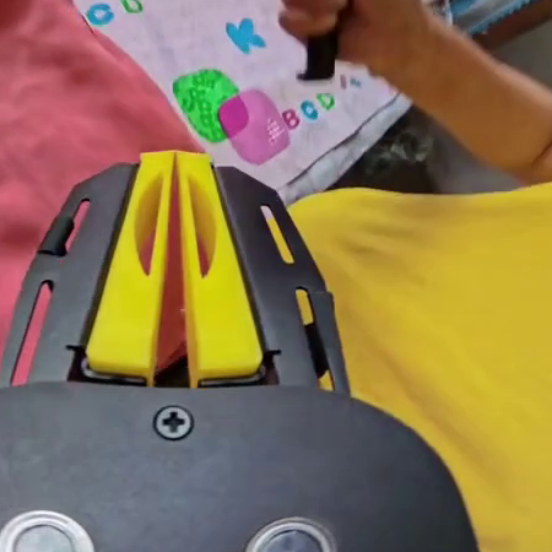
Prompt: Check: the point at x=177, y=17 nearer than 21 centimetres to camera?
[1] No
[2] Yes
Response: [1]

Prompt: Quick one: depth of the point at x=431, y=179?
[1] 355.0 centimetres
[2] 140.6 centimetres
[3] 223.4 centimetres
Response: [3]

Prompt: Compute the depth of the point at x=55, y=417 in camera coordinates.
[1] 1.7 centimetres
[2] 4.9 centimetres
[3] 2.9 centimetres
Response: [2]

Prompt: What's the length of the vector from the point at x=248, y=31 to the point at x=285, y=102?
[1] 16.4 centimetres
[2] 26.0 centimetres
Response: [1]

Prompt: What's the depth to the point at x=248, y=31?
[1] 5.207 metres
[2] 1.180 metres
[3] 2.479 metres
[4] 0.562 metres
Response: [4]

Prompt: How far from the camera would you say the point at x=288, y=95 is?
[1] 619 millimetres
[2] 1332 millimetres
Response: [1]

